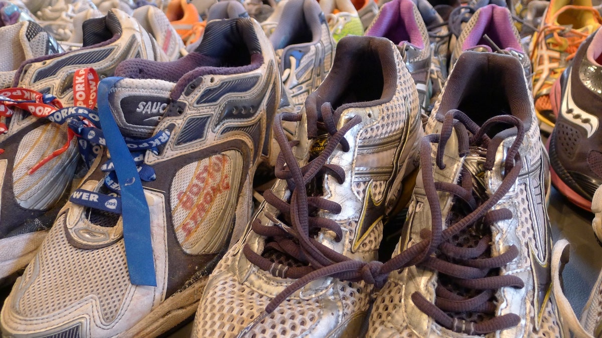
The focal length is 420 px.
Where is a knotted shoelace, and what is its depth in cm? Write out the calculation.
Location: (414, 255)
Edges: (258, 219), (515, 248)
Size in the image = √((515 - 258)² + (248 - 219)²) = 259 px
True size ≈ 15.4 cm
Depth = focal length · true size / size in the image = 420 · 15.4 / 259 = 25.0 cm
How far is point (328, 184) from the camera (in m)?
0.282
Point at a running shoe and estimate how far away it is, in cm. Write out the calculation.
Location: (475, 217)
Edges: (458, 335), (496, 53)
Size in the image = √((496 - 458)² + (335 - 53)²) = 285 px
True size ≈ 17.0 cm
Depth = focal length · true size / size in the image = 420 · 17.0 / 285 = 25.1 cm
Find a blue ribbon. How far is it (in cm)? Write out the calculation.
Location: (129, 196)
Edges: (103, 78), (148, 284)
Size in the image = √((148 - 103)² + (284 - 78)²) = 211 px
True size ≈ 15.1 cm
Depth = focal length · true size / size in the image = 420 · 15.1 / 211 = 30.1 cm
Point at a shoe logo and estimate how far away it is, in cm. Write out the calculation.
Location: (539, 242)
Edges: (536, 163), (538, 328)
Size in the image = √((538 - 536)² + (328 - 163)²) = 165 px
True size ≈ 10.1 cm
Depth = focal length · true size / size in the image = 420 · 10.1 / 165 = 25.7 cm
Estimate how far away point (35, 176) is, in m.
0.361
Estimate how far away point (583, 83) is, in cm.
39.9
